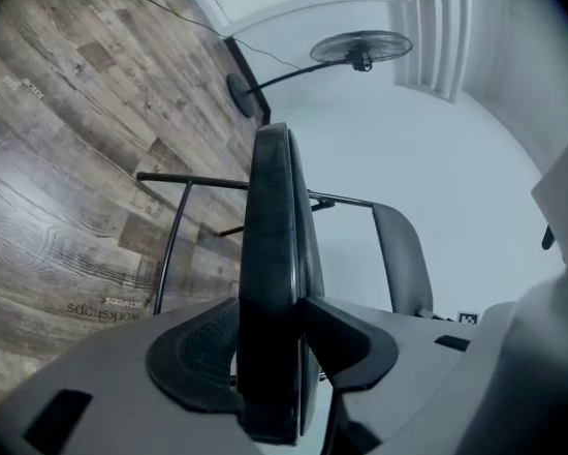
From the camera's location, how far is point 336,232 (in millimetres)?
784

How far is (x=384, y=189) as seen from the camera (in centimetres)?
79.1

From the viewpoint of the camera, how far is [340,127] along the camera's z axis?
1.100 metres

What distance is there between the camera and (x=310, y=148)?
1097mm

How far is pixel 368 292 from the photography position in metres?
0.630

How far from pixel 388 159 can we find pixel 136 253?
1294 millimetres

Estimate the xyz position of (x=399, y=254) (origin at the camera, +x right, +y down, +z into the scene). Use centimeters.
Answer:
(33.3, 8.1, 40.0)

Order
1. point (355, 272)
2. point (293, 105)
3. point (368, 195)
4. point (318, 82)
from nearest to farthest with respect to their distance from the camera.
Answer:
point (355, 272) < point (368, 195) < point (318, 82) < point (293, 105)

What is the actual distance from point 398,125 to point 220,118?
1.288 metres

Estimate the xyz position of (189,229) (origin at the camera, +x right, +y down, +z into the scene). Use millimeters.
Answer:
(-346, 8, 514)

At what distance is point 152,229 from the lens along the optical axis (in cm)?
37.2

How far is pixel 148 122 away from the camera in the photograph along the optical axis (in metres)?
0.351

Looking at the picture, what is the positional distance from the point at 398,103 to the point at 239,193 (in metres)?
1.628

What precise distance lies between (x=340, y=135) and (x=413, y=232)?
946mm

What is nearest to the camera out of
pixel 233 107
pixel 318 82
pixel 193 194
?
pixel 193 194

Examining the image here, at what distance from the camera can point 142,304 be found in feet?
0.989

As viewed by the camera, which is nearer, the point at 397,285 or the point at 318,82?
the point at 397,285

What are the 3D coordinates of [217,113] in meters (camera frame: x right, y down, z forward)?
(-0.383, -0.676, 0.741)

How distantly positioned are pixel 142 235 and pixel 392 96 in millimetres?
2115

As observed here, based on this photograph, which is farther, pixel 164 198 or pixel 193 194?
pixel 193 194

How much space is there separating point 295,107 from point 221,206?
1.497 meters

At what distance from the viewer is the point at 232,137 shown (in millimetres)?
883

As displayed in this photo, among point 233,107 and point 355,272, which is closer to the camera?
point 355,272
